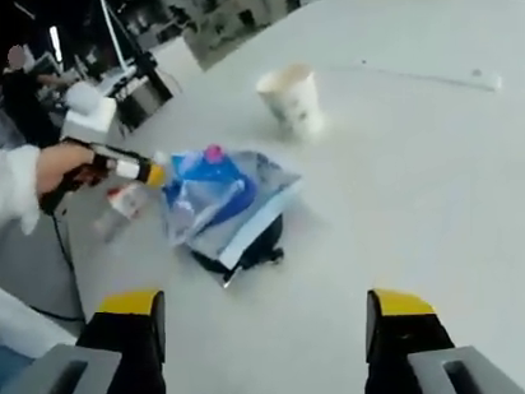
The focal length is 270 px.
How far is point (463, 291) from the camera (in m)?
0.14
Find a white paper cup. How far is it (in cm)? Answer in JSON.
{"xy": [288, 93], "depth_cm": 29.3}
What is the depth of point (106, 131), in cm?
31.1
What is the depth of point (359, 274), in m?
0.20
